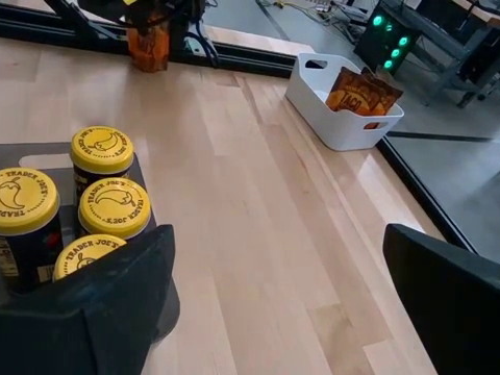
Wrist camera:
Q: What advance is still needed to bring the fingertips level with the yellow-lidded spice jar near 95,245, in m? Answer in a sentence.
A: Projected onto the approach axis, the distance from the fingertips to the yellow-lidded spice jar near 95,245 comes to 0.095 meters.
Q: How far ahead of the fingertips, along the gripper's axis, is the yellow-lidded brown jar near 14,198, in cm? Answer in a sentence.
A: Looking down the gripper's axis, the fingertips are behind the yellow-lidded brown jar near 14,198 by 11.0 centimeters.
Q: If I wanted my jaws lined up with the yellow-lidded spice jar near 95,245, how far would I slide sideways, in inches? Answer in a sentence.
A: The TCP must translate sideways to align with the yellow-lidded spice jar near 95,245, by 4.3 inches left.
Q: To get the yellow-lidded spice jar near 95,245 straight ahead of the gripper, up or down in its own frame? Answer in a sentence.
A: To aim directly at the yellow-lidded spice jar near 95,245, the end effector must shift, in its own frame, down.
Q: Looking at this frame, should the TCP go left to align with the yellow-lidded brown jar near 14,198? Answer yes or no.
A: Yes
